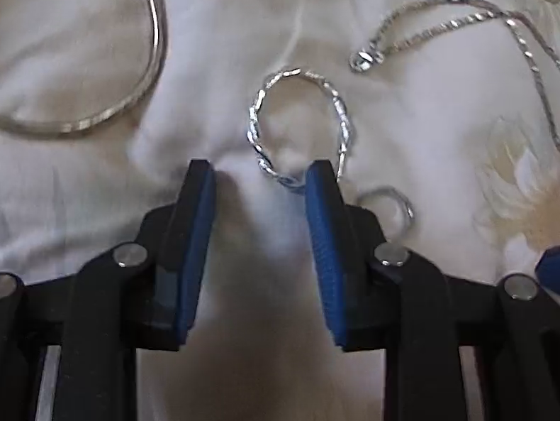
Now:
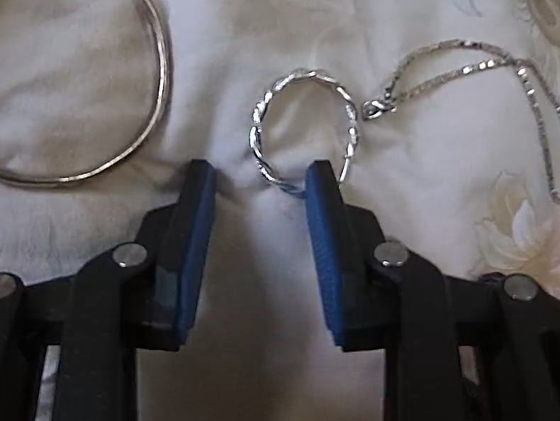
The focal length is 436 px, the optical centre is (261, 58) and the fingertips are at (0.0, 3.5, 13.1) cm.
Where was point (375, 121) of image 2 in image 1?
[364, 73]
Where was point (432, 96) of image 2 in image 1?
[421, 49]
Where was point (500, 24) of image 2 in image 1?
out of view
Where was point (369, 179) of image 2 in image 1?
[361, 127]
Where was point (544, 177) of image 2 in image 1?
[545, 124]
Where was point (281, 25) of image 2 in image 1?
out of view
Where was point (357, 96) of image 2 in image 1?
[345, 50]
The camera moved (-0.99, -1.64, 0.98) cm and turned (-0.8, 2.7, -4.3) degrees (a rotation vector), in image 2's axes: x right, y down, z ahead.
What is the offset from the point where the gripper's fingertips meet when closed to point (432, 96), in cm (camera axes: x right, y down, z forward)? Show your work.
Match in image 1: (421, 49)
Lens distortion: small
Corrected for the turn = (421, 49) rotated by (0.8, -2.7, 4.3) degrees = (399, 54)
Shift in y = 54 - 96 = -42 px
Pixels from centre = 54 - 58 = -4 px
Depth = (focal length × move down - pixels from centre × move ahead) / shift = (436 × (-1.64) - (-4) × 0.98) / (-42) = (-715.04 - (-3.92)) / (-42) = -711.12 / (-42) = 16.9 cm
Right of the camera ≈ 7.0 cm
Down from the camera ≈ 1.6 cm
Offset = (right, down, depth) - fingertips = (7.0, 1.6, 16.9) - (0.0, 3.5, 13.1) = (7.0, -1.9, 3.8) cm
Would the fingertips close on that exact spot? no
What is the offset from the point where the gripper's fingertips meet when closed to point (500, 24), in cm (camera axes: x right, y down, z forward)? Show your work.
Match in image 1: out of view, so can't triangulate
Estimated depth ≈ 18.1 cm
Right of the camera ≈ 11.1 cm
Down from the camera ≈ -1.6 cm
Offset = (right, down, depth) - fingertips = (11.1, -1.6, 18.1) - (0.0, 3.5, 13.1) = (11.1, -5.1, 5.0) cm
Would the fingertips close on that exact spot? no
